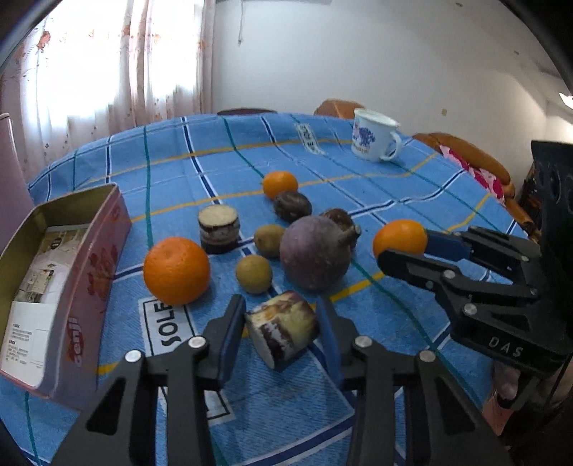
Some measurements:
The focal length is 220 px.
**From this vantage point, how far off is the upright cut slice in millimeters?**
162mm

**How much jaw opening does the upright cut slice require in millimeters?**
33mm

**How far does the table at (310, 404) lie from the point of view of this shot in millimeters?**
94mm

